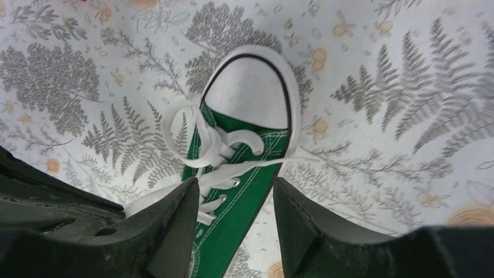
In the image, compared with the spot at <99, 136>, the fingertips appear lower.
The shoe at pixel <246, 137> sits 65 millimeters from the gripper's fingertips.
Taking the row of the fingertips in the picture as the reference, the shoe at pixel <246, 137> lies above it.
